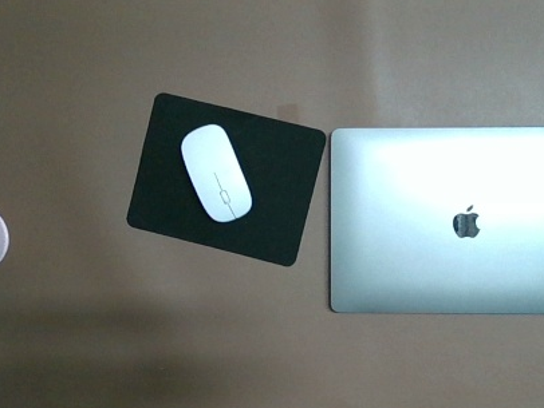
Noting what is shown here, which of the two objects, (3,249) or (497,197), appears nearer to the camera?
(497,197)

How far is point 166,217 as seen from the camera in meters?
0.620

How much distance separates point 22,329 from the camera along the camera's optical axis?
639mm

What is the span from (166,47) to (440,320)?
1.471ft

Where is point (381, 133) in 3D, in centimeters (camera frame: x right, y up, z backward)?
(12.3, 7.9, -58.7)

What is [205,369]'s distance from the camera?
61.3 cm

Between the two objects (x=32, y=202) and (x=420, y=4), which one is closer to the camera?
(x=420, y=4)

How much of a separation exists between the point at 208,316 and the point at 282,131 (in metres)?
0.234

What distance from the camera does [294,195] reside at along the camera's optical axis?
1.979 ft

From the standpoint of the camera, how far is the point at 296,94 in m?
0.605

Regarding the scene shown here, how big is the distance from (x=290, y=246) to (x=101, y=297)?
0.776 ft

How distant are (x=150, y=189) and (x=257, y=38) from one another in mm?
215

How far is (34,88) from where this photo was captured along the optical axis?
2.100 feet

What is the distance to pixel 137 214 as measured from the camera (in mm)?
624

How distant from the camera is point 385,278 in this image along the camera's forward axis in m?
0.585

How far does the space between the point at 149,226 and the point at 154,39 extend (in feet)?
0.717

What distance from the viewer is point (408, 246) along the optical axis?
58.2 cm

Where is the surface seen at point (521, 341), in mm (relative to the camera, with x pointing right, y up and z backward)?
(287, -158, -572)

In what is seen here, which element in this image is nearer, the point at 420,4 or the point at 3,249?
the point at 420,4

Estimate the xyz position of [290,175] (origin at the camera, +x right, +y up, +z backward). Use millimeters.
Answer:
(21, 32, -604)

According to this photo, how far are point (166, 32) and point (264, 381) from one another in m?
0.426
